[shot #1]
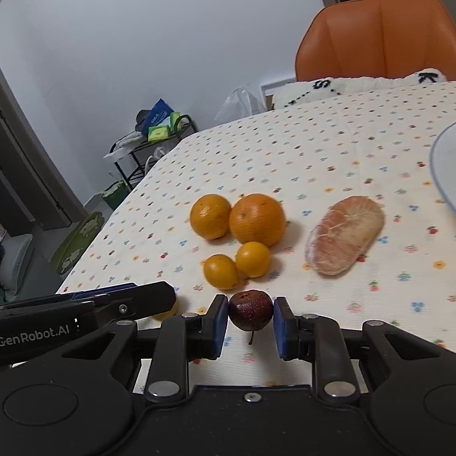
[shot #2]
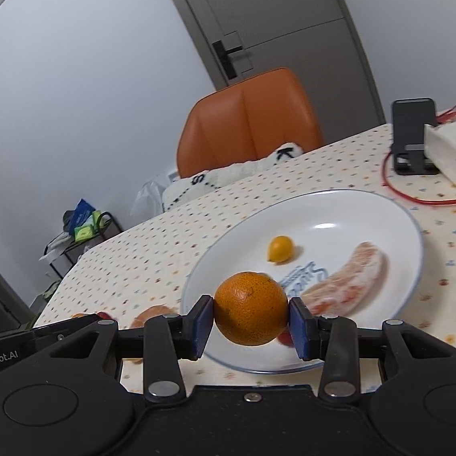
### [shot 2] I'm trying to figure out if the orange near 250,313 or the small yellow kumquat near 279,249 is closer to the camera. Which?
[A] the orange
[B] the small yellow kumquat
[A]

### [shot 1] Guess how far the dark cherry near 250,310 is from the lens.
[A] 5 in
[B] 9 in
[A]

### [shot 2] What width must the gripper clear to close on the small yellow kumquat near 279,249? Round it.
1 in.

